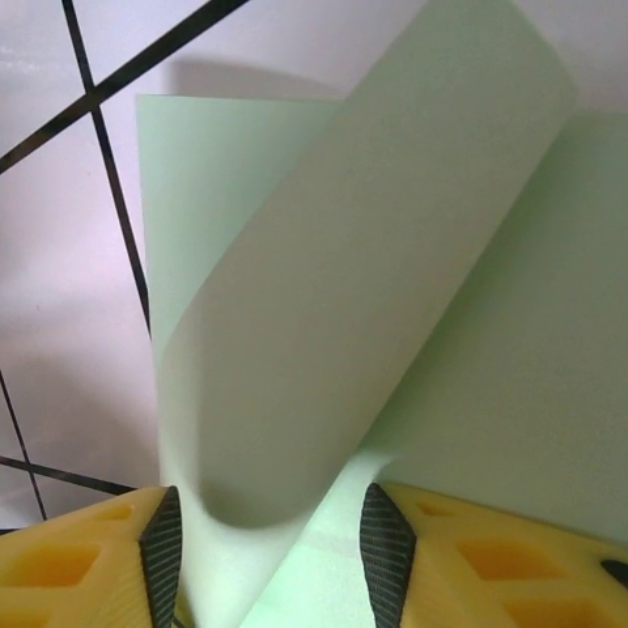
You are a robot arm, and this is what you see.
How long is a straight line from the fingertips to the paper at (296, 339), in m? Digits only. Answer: 0.031
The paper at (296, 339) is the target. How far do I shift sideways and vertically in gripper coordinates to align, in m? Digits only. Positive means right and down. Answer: 0.003, -0.030
